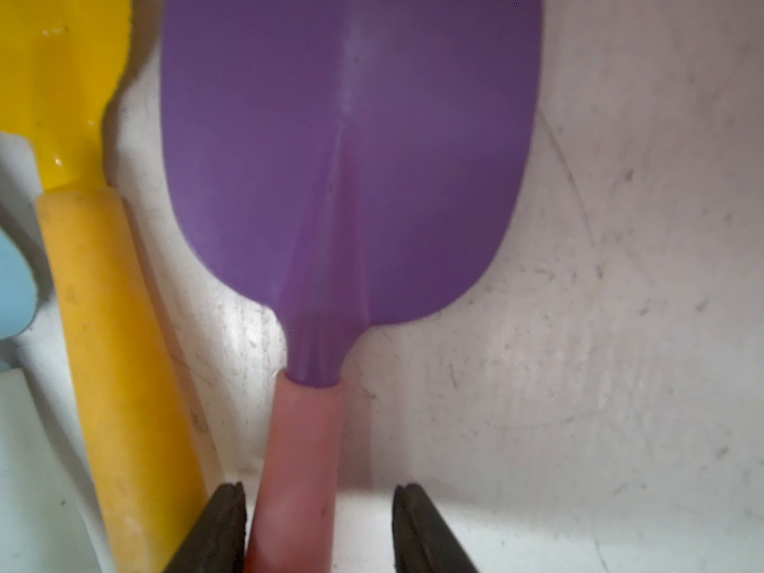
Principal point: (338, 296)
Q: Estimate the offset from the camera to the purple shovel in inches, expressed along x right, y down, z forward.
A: (0.2, -1.2, 2.9)
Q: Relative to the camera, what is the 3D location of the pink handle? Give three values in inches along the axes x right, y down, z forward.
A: (-0.3, 1.5, 3.2)
